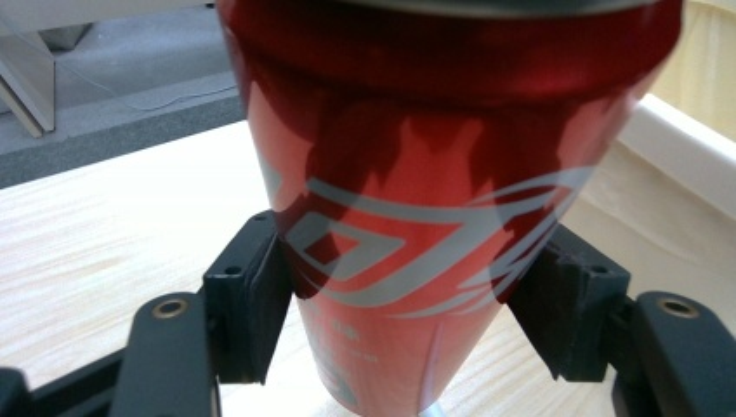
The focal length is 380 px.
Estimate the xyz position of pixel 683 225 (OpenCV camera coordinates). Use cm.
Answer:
(11.4, 0.6, 13.5)

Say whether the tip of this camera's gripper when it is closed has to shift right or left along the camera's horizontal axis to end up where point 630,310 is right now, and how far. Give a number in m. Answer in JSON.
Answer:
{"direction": "right", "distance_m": 0.039}

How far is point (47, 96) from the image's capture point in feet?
4.44

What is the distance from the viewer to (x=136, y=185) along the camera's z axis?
0.30m

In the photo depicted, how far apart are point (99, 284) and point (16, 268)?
6.1cm

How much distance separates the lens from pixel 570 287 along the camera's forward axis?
0.239 ft

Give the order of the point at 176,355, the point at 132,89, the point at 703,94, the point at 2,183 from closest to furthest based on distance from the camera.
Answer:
the point at 176,355
the point at 703,94
the point at 2,183
the point at 132,89

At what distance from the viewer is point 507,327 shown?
0.23 meters

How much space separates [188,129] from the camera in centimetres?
135.1

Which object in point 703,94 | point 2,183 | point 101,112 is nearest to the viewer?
point 703,94

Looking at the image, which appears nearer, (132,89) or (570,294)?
(570,294)

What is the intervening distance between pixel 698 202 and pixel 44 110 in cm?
172.0

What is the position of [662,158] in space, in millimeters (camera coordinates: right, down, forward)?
(102, -17, 130)

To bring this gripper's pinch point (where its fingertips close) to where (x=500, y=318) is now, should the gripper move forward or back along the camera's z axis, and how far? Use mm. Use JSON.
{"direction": "forward", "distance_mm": 126}

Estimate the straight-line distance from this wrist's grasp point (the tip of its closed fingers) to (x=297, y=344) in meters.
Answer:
0.14

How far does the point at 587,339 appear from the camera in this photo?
7.1 cm

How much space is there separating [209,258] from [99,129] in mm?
1401

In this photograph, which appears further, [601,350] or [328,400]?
[328,400]

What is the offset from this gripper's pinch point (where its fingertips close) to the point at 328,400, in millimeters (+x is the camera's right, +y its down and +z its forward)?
(-31, 97, 92)

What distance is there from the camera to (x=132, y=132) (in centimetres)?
132.6

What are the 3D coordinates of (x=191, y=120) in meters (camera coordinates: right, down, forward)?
(-0.652, -0.325, 1.387)

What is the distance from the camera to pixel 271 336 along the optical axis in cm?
8.1

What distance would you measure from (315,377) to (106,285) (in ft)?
0.50

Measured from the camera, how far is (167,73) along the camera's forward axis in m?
1.59

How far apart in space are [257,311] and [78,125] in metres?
1.65

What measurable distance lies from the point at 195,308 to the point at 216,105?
5.087 feet

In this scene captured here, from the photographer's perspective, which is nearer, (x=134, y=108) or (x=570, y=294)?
(x=570, y=294)
